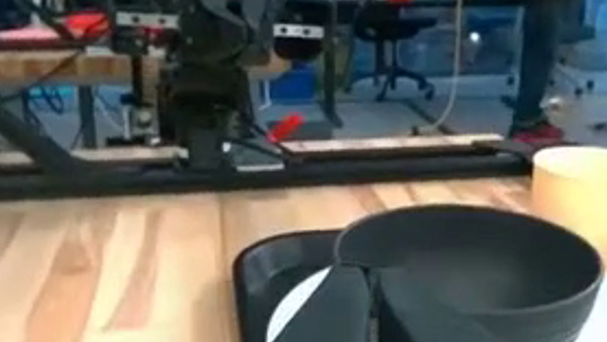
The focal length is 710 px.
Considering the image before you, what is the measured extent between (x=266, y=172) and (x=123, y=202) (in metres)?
0.152

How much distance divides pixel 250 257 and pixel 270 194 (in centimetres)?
20.5

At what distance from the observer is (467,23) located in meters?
4.553

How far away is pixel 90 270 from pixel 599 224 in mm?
392

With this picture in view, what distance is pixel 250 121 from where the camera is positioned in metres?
0.793

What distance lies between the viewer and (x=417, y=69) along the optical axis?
466.5 centimetres

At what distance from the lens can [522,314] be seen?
32.2 cm

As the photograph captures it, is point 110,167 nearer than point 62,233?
No

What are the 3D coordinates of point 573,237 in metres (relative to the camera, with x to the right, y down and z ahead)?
(0.158, 0.039, 0.415)

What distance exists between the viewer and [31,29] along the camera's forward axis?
2206 millimetres

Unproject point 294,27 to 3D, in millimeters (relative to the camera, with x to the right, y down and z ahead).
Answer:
(-7, -121, 609)

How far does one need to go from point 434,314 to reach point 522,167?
30.57 inches

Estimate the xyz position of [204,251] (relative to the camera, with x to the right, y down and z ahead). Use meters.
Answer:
(-0.084, 0.069, 0.615)

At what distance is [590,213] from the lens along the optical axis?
20.19 inches

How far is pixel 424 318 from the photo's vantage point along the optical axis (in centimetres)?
8.5

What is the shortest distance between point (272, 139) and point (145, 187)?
0.519 feet

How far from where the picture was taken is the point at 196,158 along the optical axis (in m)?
0.764

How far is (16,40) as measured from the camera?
1992mm

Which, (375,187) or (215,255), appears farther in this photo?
(375,187)

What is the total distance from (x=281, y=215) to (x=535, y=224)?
0.305 m

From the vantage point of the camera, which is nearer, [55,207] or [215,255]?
[215,255]
